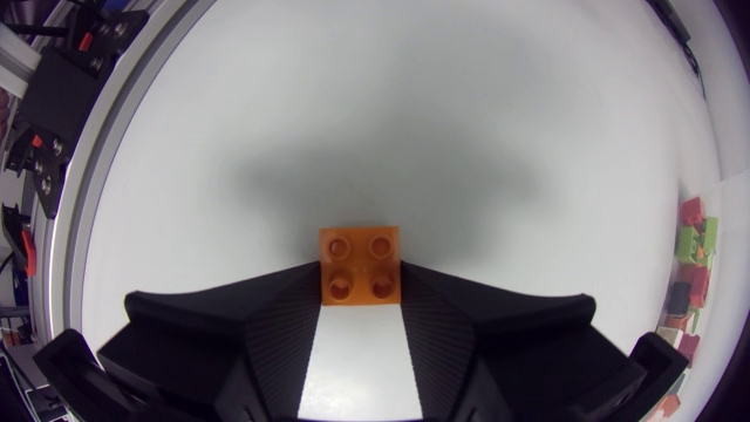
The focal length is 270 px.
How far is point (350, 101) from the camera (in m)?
0.133
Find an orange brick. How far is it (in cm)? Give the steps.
Location: (359, 264)
Edges: (359, 228), (360, 304)
Size in the image = √((360 - 359)² + (304 - 228)²) = 76 px
Actual size ≈ 3.0 cm
Distance = focal length × actual size / size in the image = 270 × 3.0 / 76 = 10.7 cm
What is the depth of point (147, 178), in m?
0.127
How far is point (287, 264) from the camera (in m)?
0.120
